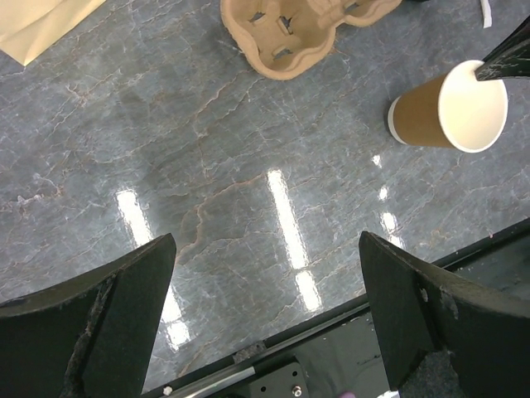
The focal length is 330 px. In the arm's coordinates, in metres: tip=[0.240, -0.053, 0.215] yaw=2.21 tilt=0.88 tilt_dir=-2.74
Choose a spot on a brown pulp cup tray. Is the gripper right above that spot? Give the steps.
Brown pulp cup tray: at (284, 36)
Where the gripper would land: (216, 212)
Gap right in the image: about 0.075 m
Gap up in the image: about 0.192 m
Image right, in the arm's axes = (cos(yaw), sin(yaw)) = (cos(2.21), sin(2.21)) = (-0.597, 0.803)
Image up, in the arm's axes = (-sin(yaw), cos(yaw)) = (-0.803, -0.597)
Move = gap right * image right + gap up * image up = 0.075 * (-0.597, 0.803) + 0.192 * (-0.803, -0.597) = (-0.199, -0.054) m
New position = tip + move = (0.240, -0.053) + (-0.199, -0.054) = (0.041, -0.107) m
Distance to move = sqrt((-0.199)^2 + (-0.054)^2) = 0.206 m
Lined up (within 0.02 m)? 0.206 >= 0.02, so no
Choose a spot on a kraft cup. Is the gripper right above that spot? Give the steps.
Kraft cup: at (457, 111)
Where the gripper would land: (216, 212)
Gap right in the image: about 0.245 m
Gap up in the image: about 0.105 m
Image right, in the arm's axes = (cos(yaw), sin(yaw)) = (cos(2.21), sin(2.21)) = (-0.597, 0.803)
Image up, in the arm's axes = (-sin(yaw), cos(yaw)) = (-0.803, -0.597)
Move = gap right * image right + gap up * image up = 0.245 * (-0.597, 0.803) + 0.105 * (-0.803, -0.597) = (-0.231, 0.134) m
New position = tip + move = (0.240, -0.053) + (-0.231, 0.134) = (0.009, 0.081) m
Distance to move = sqrt((-0.231)^2 + 0.134^2) = 0.267 m
Lined up (within 0.02 m)? 0.267 >= 0.02, so no
